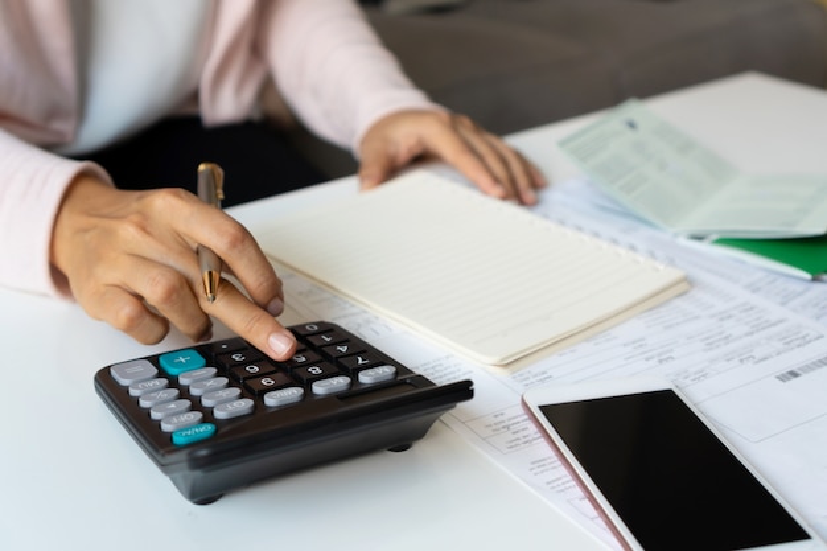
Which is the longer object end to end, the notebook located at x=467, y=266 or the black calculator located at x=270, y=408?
The notebook.
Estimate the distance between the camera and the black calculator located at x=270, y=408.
60.4cm.
